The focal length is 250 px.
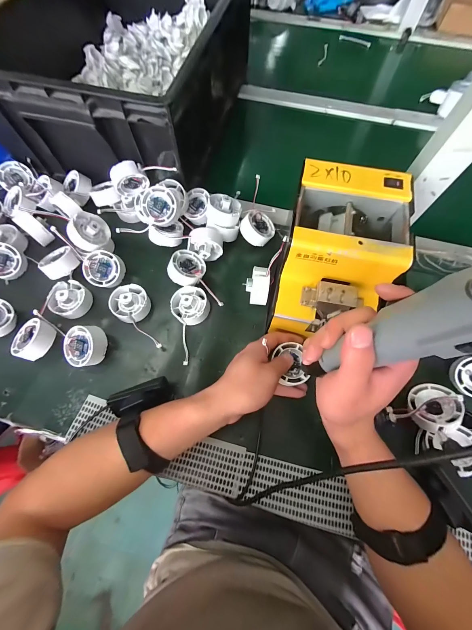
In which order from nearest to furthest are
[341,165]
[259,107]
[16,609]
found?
[16,609], [341,165], [259,107]

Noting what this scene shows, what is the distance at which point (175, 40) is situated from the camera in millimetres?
531

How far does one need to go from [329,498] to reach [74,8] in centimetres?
94.7

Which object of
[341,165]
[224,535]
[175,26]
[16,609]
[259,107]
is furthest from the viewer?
[259,107]

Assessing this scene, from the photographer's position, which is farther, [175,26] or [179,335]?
[175,26]

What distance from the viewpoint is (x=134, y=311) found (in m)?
0.377

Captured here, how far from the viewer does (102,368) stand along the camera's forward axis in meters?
0.364

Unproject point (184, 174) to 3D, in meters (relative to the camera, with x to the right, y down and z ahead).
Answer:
(-0.083, -0.227, 0.409)

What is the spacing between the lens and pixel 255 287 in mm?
356

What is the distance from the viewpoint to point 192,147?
416mm

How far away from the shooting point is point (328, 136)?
3.225 feet

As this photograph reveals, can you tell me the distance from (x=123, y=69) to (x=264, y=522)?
862mm

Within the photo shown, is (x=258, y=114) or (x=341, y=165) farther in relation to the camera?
(x=258, y=114)

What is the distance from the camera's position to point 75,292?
0.384 meters

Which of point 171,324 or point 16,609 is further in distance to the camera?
point 171,324

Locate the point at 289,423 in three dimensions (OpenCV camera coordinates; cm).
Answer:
(7.0, 14.1, 33.0)

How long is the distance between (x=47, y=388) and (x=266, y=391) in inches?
11.88

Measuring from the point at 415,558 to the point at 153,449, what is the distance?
0.252 meters

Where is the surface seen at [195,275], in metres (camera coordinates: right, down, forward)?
(-0.061, -0.060, 0.383)

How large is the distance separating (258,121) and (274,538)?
1.245 metres

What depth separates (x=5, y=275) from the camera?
1.293 ft

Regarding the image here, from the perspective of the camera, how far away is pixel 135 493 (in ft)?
3.080

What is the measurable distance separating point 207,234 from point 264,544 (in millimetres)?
493
